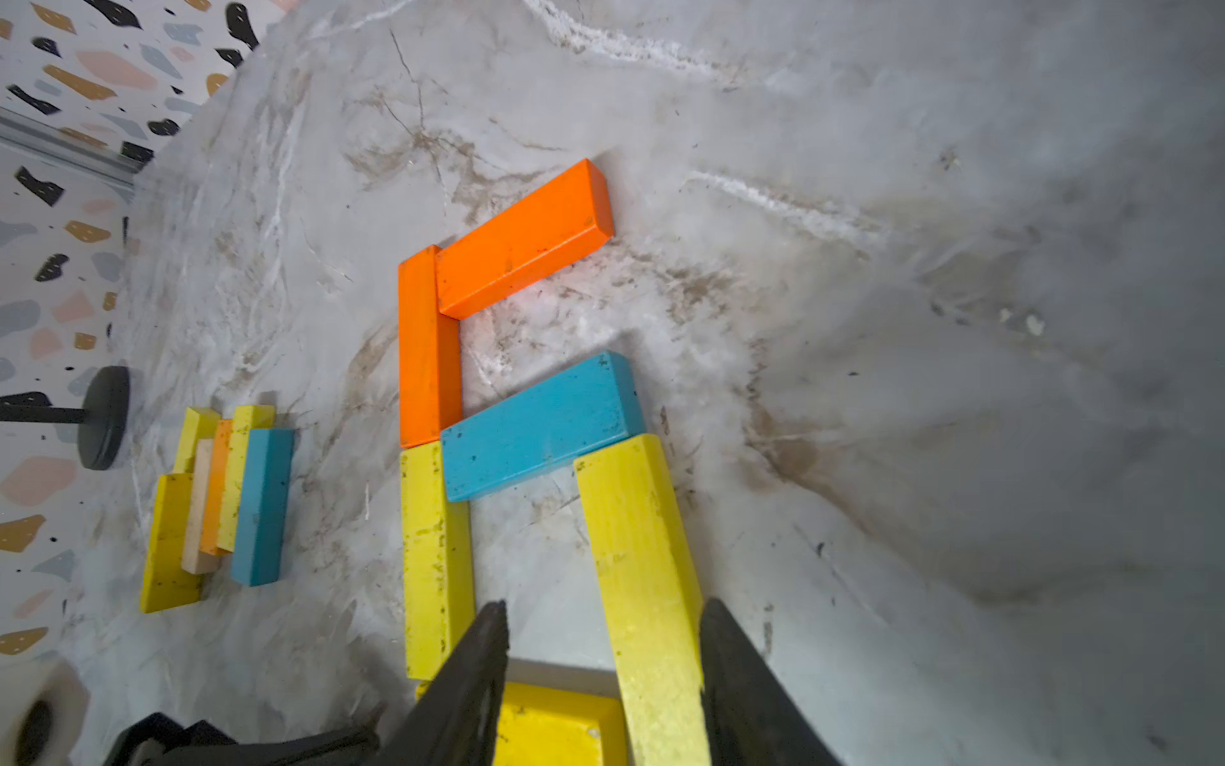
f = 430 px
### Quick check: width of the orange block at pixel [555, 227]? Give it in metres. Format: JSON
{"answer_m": 0.032}

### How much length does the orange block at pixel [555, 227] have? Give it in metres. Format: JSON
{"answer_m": 0.090}

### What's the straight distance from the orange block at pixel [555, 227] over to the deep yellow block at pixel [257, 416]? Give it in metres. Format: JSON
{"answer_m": 0.259}

